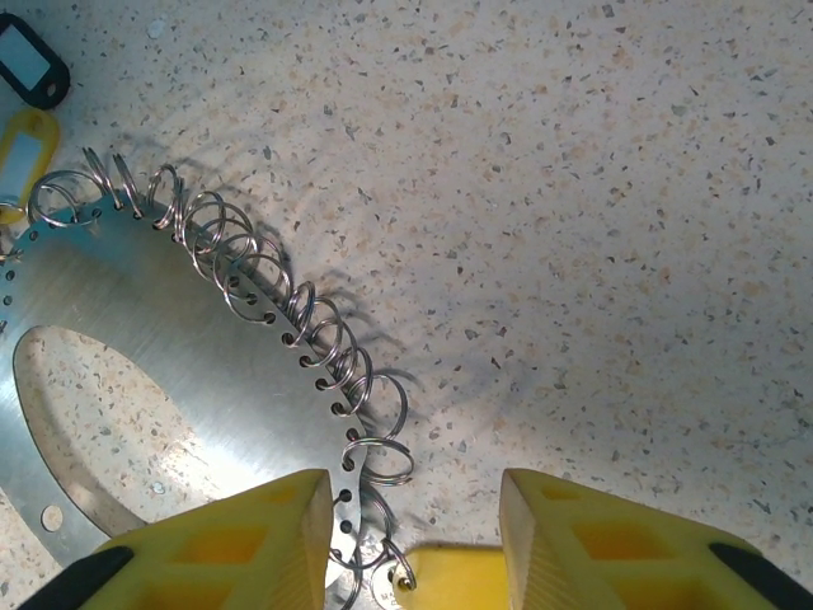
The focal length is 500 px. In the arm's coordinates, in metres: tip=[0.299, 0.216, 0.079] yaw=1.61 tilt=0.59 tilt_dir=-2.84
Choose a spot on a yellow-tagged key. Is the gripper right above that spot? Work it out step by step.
Yellow-tagged key: pixel (29, 140)
Going straight down, the gripper lands at: (451, 440)
Offset right in the picture ≈ -0.167 m
Offset up in the picture ≈ 0.117 m
Picture right, in the arm's axes = (cos(yaw), sin(yaw)) = (cos(1.61), sin(1.61)) = (-0.039, 0.999)
Picture up, in the arm's axes = (-sin(yaw), cos(yaw)) = (-0.999, -0.039)
Move = offset right × picture right + offset up × picture up = -0.167 × (-0.039, 0.999) + 0.117 × (-0.999, -0.039) = (-0.110, -0.171) m
Target = tip + move = (0.299, 0.216) + (-0.110, -0.171) = (0.189, 0.045) m
Distance to move = √((-0.110)² + (-0.171)²) = 0.203 m
Lined up (within 0.02 m)? 0.203 ≥ 0.02, so no
